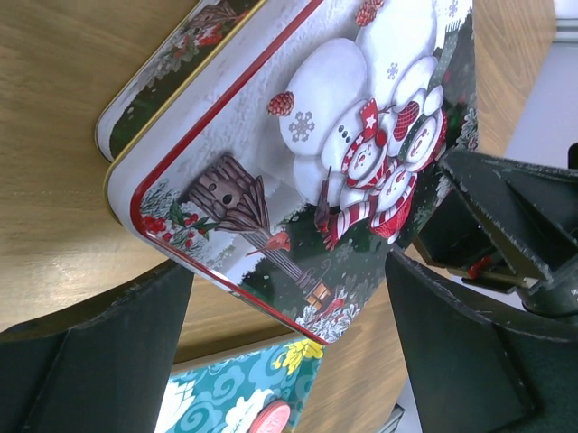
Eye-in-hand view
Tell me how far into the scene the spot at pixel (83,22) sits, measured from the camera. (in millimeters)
121

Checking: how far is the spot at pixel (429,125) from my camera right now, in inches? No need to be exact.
7

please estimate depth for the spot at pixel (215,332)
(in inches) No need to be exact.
9

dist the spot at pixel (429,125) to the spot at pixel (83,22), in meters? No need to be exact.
0.15

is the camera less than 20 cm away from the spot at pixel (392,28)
Yes.

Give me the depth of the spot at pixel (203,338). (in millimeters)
219

